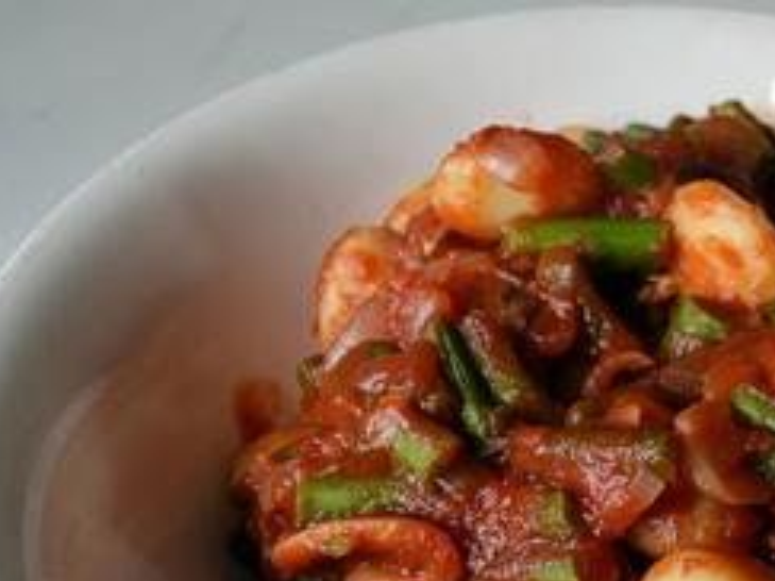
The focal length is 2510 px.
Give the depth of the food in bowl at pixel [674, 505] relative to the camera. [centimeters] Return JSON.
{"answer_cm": 37}
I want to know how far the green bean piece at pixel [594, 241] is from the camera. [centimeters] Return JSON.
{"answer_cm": 41}
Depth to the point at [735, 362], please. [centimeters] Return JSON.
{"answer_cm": 38}
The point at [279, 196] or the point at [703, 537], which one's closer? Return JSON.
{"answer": "point at [703, 537]"}
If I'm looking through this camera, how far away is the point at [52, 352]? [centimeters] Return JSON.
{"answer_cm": 39}
